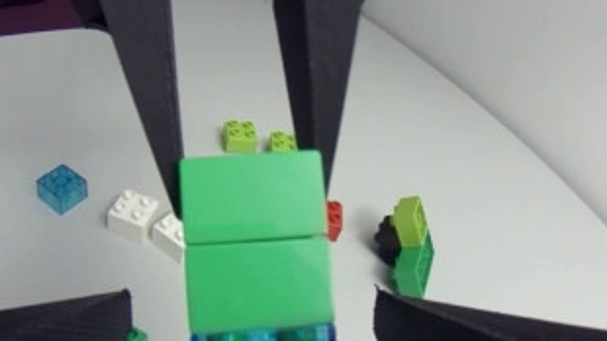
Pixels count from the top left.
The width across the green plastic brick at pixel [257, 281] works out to 1.8 centimeters.
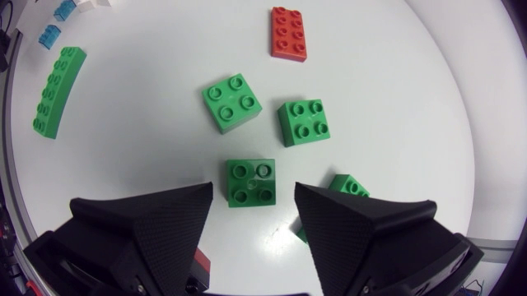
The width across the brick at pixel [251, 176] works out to 3.1 centimeters.
